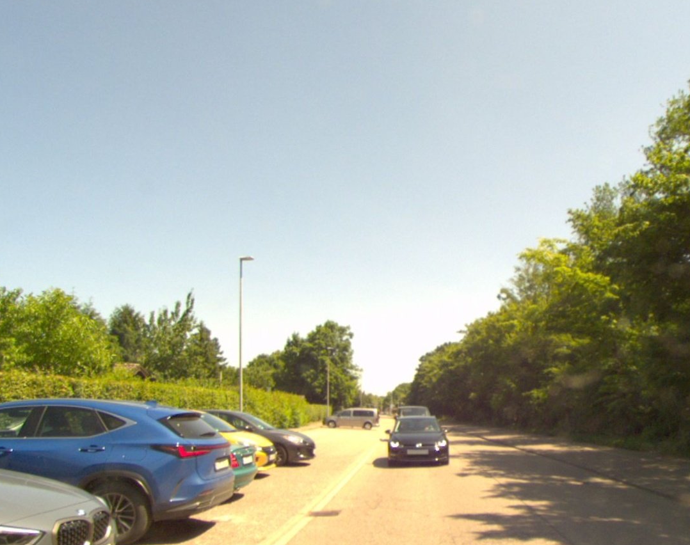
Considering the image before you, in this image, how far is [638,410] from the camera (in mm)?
23958

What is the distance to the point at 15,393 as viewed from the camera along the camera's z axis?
1378 cm

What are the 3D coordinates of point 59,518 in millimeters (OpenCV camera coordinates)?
(-2214, 1930, 4626)

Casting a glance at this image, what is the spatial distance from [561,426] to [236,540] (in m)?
31.3

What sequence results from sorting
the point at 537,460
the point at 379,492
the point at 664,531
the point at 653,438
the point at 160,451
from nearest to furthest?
1. the point at 160,451
2. the point at 664,531
3. the point at 379,492
4. the point at 537,460
5. the point at 653,438

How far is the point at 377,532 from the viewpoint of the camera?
25.1 feet

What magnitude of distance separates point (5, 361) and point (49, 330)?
379 centimetres

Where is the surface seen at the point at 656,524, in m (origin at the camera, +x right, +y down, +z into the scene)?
(4.73, 3.70, 7.68)

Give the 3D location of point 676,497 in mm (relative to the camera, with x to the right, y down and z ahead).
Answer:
(6522, 4267, 10003)

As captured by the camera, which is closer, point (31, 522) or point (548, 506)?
point (31, 522)

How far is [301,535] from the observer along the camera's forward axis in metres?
7.74

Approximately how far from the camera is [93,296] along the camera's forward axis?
55038mm

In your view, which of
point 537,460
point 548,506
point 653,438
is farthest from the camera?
point 653,438

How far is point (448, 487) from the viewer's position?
37.9ft

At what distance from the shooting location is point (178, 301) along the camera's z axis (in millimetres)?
30412

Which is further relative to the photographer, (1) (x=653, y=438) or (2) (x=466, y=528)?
(1) (x=653, y=438)

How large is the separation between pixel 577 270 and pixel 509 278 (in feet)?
45.9

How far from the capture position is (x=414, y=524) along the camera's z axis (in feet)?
26.2

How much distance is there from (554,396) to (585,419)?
20.0 feet

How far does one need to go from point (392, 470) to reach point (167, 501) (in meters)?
10.5

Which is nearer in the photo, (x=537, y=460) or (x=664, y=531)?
(x=664, y=531)

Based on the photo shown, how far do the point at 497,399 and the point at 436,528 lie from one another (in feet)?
179

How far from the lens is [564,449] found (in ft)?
76.0
